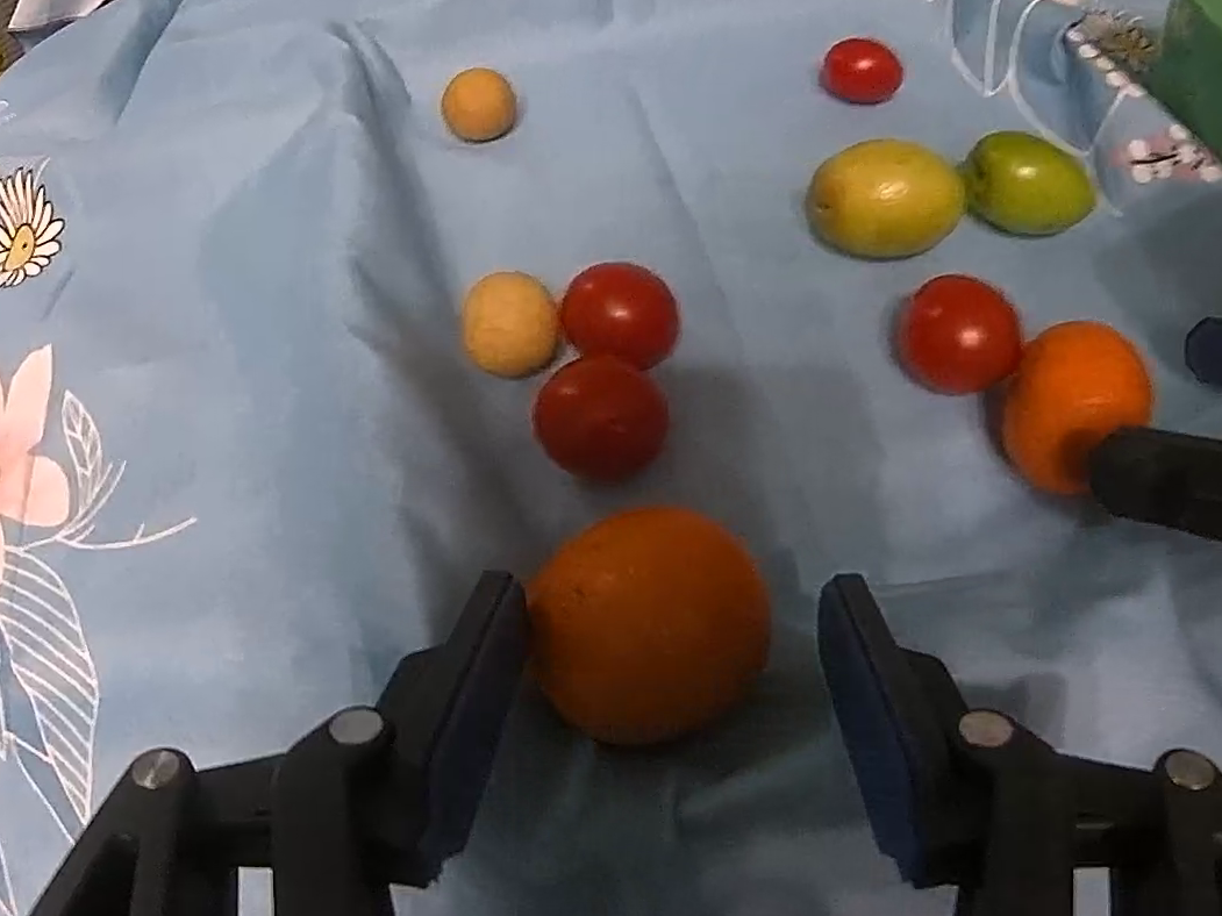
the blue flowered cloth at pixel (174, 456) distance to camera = 16 centimeters.
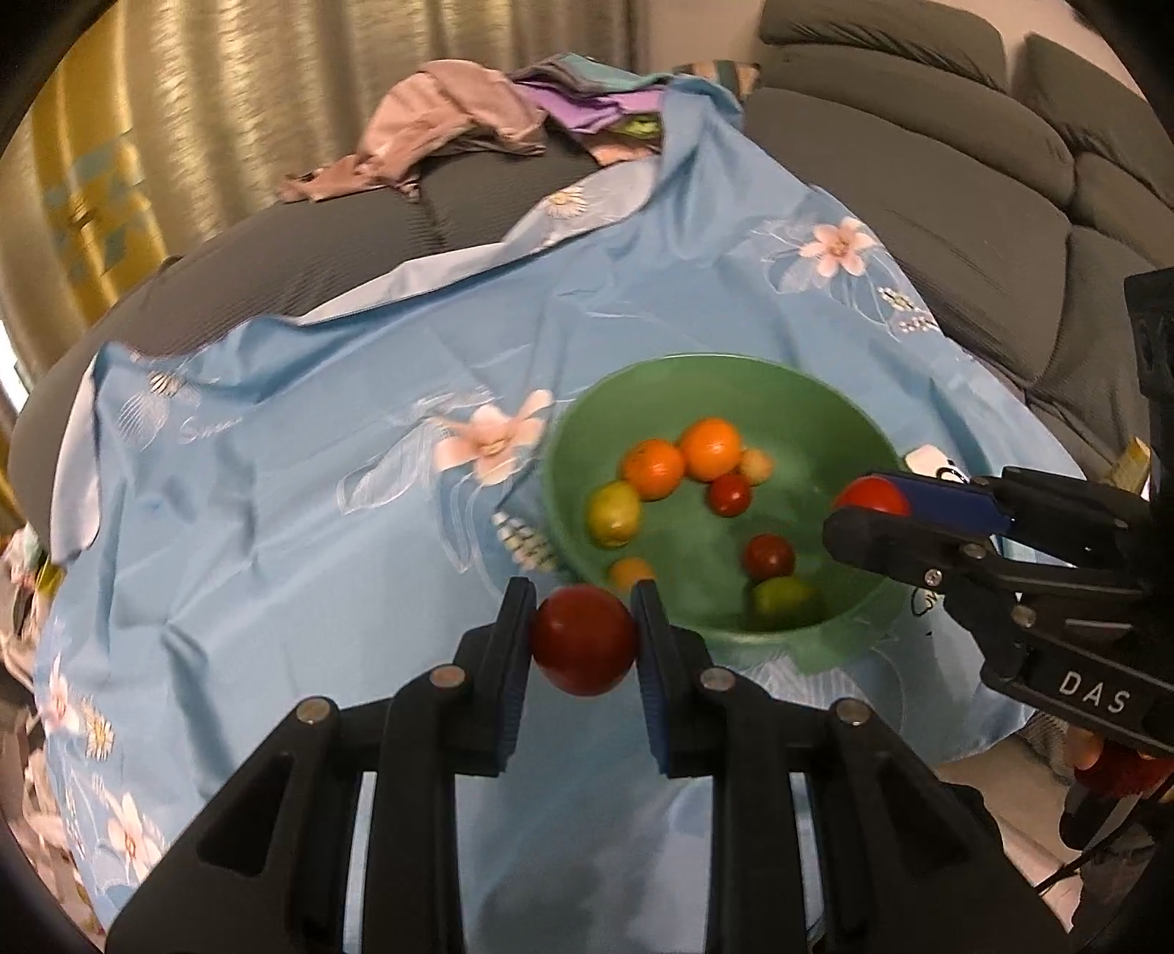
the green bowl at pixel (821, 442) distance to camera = 28 centimeters.
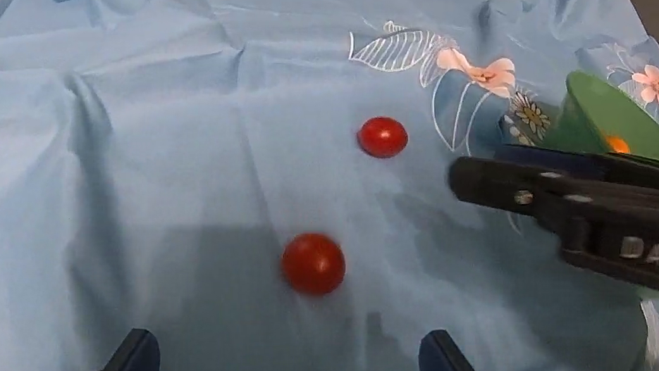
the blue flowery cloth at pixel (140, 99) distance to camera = 22 centimeters.
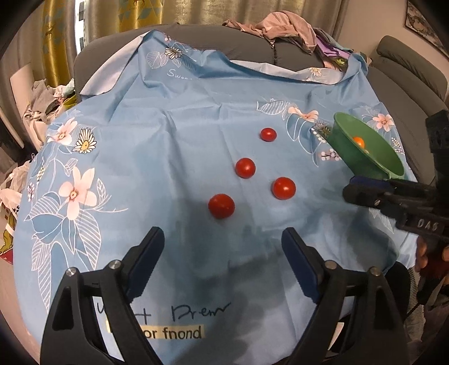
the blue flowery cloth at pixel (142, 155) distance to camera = 24 centimeters.
